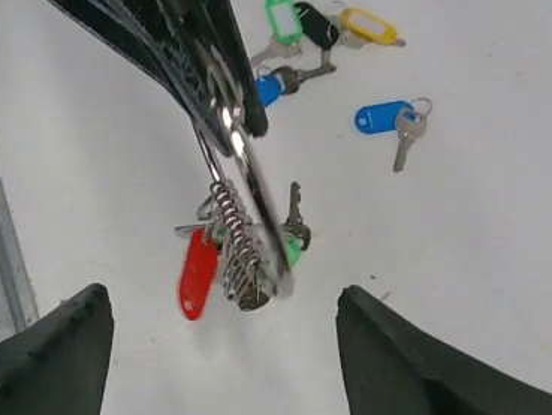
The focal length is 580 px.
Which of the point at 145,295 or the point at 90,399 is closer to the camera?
the point at 90,399

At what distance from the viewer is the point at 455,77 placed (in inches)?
18.84

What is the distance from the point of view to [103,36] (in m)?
0.168

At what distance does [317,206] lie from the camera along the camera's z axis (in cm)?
43.7

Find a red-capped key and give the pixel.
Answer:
[196, 271]

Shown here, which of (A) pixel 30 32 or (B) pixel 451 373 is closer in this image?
(B) pixel 451 373

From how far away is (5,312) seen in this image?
39.3 cm

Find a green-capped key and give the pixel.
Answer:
(292, 250)

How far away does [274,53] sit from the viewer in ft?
1.539

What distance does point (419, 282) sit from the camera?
0.427 metres

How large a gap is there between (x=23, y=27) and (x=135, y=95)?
11.0 cm

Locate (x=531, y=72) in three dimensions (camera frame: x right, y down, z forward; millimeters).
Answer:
(204, -108, 486)

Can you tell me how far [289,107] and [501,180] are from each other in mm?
171

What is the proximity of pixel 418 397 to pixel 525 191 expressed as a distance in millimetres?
408

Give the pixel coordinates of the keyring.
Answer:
[252, 219]

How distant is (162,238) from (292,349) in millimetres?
122

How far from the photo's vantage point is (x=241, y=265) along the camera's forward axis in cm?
20.0

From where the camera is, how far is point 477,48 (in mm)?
488

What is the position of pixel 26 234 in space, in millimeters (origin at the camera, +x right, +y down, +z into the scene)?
(-181, 19, 409)
